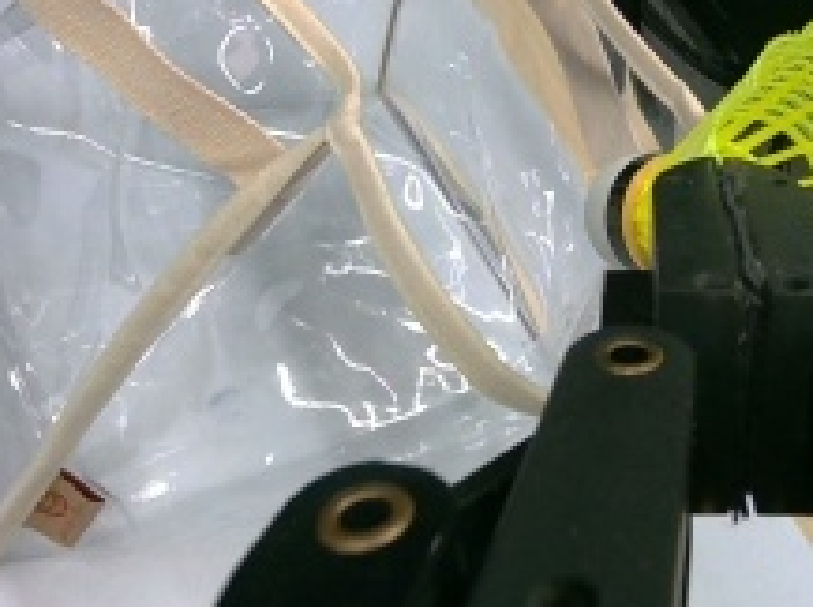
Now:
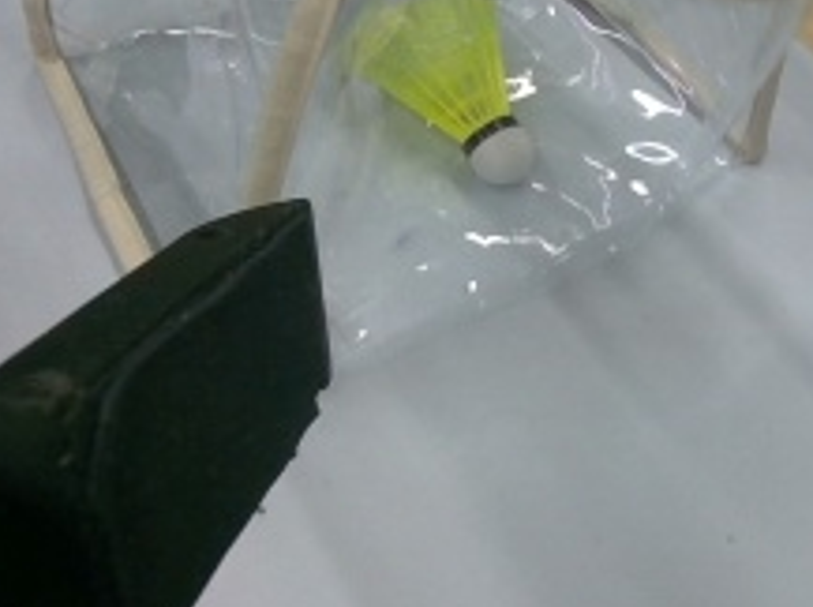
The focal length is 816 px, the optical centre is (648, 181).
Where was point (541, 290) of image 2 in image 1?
[336, 470]
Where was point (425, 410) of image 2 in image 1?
[194, 583]
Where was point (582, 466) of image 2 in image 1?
out of view
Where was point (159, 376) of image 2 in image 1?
on the gripper
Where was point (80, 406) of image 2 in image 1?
on the gripper
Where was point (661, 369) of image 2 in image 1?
hidden
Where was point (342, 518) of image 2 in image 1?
out of view
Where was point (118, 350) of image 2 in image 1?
on the gripper
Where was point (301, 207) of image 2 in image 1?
on the gripper
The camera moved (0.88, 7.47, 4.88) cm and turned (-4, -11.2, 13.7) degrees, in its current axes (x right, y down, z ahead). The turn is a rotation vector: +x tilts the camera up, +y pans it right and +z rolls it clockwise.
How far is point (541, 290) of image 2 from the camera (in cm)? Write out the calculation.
In image 1: (336, 470)
Lens distortion: small
With the camera's turn undone = (336, 470) rotated by (4, 11.2, -13.7) degrees = (576, 439)
Parallax in y = 439 - 290 = 149 px
Pixels from centre = 439 - 181 = 258 px
Depth = (focal length × move down - pixels from centre × move ahead) / parallax = (816 × 7.47 - 258 × 4.88) / 149 = (6095.52 - 1259.04) / 149 = 4836.48 / 149 = 32.5 cm
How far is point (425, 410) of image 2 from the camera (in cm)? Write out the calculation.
In image 1: (194, 583)
Lens distortion: small
With the camera's turn undone = (194, 583) rotated by (4, 11.2, -13.7) degrees = (482, 557)
Parallax in y = 557 - 410 = 147 px
Pixels from centre = 557 - 181 = 376 px
Depth = (focal length × move down - pixels from centre × move ahead) / parallax = (816 × 7.47 - 376 × 4.88) / 147 = (6095.52 - 1834.88) / 147 = 4260.64 / 147 = 29.0 cm
